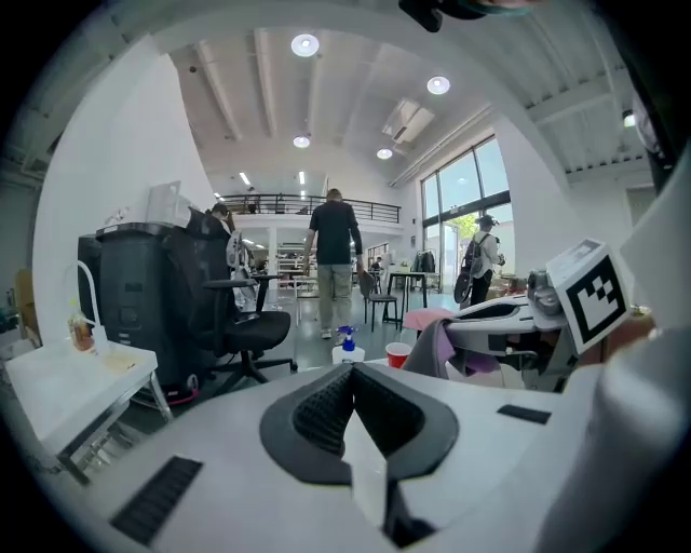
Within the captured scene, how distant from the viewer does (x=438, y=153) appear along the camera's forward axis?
3.99 m

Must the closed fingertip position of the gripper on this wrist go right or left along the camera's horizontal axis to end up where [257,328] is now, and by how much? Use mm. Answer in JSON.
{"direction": "left", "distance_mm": 535}

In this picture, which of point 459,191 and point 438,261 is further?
point 438,261

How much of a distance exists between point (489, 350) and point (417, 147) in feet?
22.51

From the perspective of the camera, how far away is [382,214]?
6.39 m

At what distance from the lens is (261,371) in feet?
3.54

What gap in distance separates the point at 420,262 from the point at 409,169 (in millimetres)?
3451

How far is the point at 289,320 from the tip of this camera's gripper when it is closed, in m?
1.09

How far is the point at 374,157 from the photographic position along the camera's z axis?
585.1 centimetres

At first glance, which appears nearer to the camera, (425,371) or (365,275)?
(425,371)

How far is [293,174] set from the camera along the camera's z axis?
5.67 m

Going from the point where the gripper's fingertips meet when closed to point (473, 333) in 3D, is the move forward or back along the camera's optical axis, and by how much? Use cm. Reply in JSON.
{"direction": "forward", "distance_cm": 2.7}

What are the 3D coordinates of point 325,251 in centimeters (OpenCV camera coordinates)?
(-22.9, -30.0, 166.1)

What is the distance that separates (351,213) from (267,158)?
6.07 m

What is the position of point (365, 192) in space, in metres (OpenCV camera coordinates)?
(0.721, -3.549, 6.132)

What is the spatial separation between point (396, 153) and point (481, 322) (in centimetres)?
728.2

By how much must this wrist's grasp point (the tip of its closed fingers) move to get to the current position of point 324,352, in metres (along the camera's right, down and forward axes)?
(-0.230, 0.641, 1.366)

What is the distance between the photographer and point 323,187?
6157 millimetres

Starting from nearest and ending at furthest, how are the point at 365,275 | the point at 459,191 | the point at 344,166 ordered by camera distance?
the point at 365,275 < the point at 459,191 < the point at 344,166

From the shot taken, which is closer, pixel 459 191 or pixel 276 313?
pixel 276 313

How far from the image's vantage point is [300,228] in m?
5.74

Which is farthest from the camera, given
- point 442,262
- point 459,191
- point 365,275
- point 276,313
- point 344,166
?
point 344,166

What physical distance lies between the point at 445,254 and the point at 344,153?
17.684ft

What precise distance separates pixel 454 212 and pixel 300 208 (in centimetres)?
542.1

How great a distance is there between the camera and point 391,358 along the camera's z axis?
0.43 m

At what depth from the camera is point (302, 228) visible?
574.9 centimetres

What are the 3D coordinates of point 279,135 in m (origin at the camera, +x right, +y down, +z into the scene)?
(-2.621, -5.540, 4.749)
